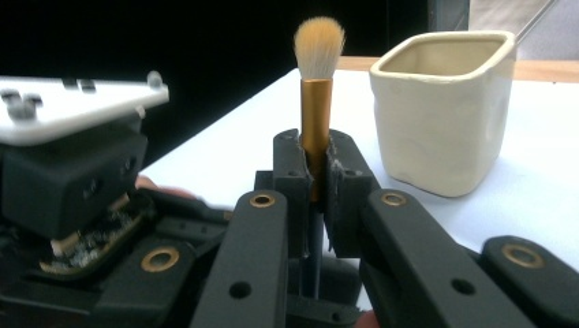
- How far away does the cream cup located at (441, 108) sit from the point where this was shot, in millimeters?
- 193 mm
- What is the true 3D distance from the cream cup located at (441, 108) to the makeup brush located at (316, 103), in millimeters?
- 132 mm
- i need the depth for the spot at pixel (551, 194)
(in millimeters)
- 221 mm
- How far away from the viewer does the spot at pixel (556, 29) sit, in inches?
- 71.4 in
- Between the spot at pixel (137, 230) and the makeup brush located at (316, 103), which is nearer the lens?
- the makeup brush located at (316, 103)
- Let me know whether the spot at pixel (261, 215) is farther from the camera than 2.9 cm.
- yes
